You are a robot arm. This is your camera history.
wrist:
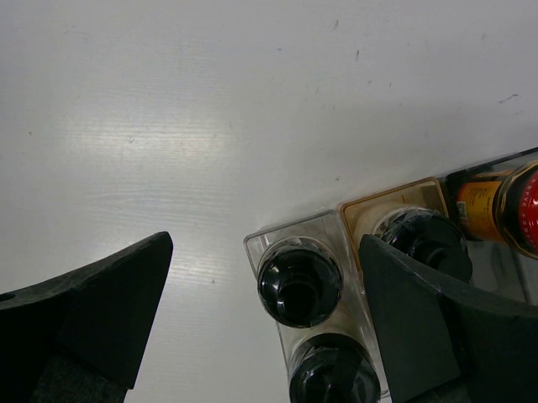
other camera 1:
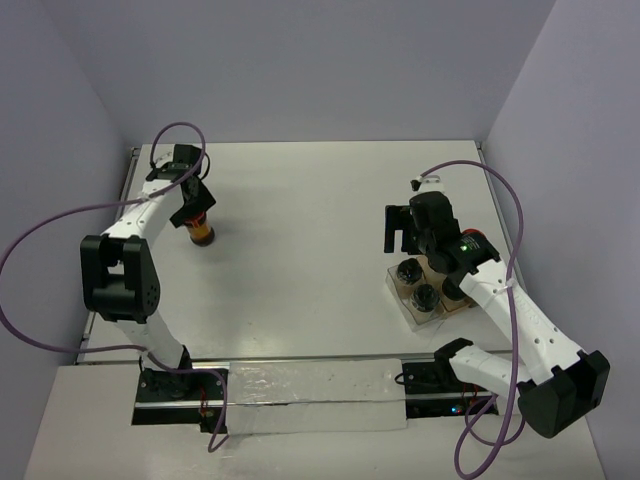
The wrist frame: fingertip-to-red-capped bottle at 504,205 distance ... 161 millimetres
